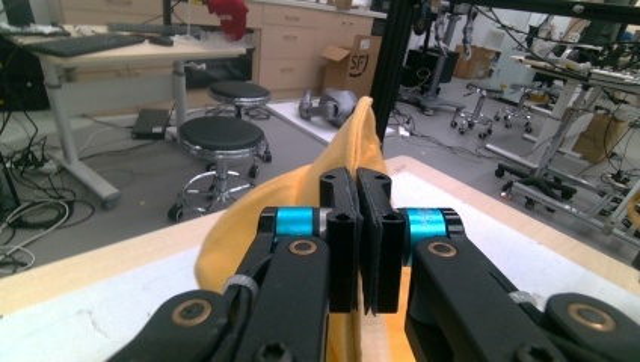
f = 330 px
When the point at 604,172 and the point at 503,46 are compared by distance to the camera, the closer is the point at 604,172.
The point at 574,76 lies at roughly 1.74m from the camera.
Seen from the camera, of the point at 596,193 and the point at 206,219 the further one is the point at 596,193.
As for the point at 409,15 and the point at 498,168, the farther away is the point at 498,168.
